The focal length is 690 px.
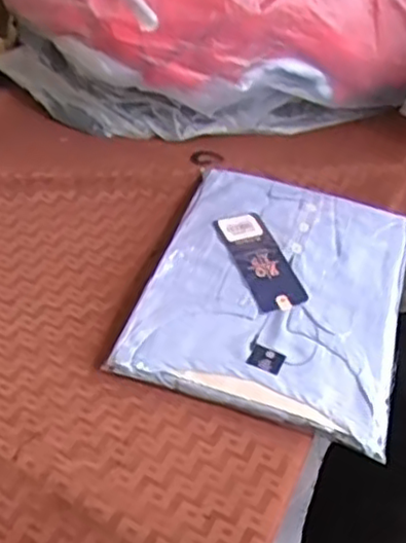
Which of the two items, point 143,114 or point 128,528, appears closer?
point 128,528

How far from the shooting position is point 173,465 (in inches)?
19.98

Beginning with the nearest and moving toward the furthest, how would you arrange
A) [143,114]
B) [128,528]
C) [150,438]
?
1. [128,528]
2. [150,438]
3. [143,114]

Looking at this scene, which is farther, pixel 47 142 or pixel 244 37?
pixel 47 142

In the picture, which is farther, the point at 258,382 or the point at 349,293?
the point at 349,293

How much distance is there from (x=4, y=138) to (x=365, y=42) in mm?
402

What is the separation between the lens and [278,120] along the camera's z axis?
77.7 cm

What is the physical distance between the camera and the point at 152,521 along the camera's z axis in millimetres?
476

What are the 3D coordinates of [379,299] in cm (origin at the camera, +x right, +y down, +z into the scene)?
(15.4, 2.4, 59.8)

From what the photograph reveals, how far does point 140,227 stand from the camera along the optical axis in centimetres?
68.3

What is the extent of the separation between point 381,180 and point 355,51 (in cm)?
14.2

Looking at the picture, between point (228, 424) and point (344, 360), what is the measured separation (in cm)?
10.6

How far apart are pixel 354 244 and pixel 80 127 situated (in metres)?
0.329

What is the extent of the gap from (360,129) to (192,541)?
0.503 meters

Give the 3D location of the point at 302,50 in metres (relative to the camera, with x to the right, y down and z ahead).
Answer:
(0.100, -0.221, 0.671)

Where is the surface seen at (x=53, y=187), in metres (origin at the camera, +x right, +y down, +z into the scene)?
(-0.152, -0.086, 0.703)

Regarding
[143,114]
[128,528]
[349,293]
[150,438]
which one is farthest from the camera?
[143,114]

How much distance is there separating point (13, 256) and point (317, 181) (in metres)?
0.322

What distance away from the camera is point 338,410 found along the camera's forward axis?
528mm

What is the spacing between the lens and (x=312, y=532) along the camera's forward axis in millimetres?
585

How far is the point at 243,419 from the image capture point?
1.747 ft

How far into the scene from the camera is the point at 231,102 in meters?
0.713

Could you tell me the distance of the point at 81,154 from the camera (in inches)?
29.22
